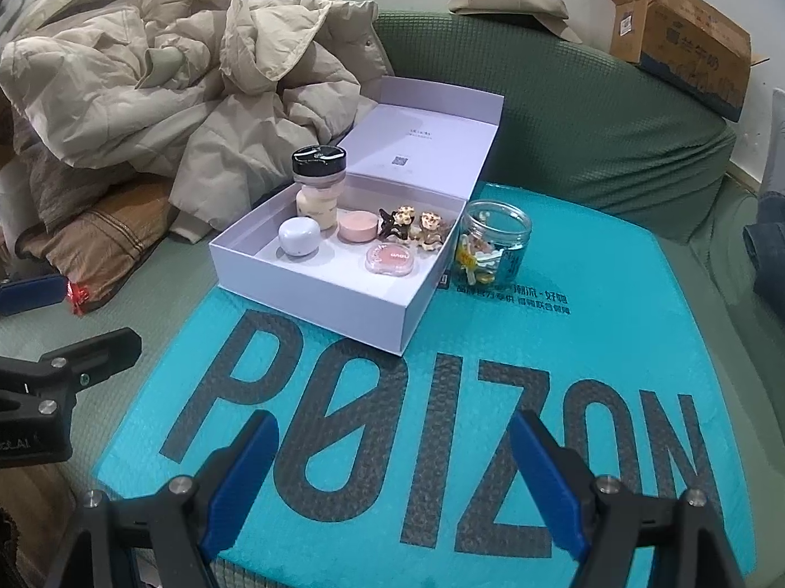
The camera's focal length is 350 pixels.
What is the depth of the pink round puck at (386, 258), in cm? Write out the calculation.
Real span ≈ 5.4 cm
Opposite edges: (366, 256), (413, 261)
Span in pixels = √((413 − 366)² + (261 − 256)²) = 47 px
Depth = focal length × real span ÷ span in pixels = 350 × 5.4 ÷ 47 = 40.2 cm
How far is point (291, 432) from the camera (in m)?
0.251
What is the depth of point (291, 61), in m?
0.378
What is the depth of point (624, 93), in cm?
41.7
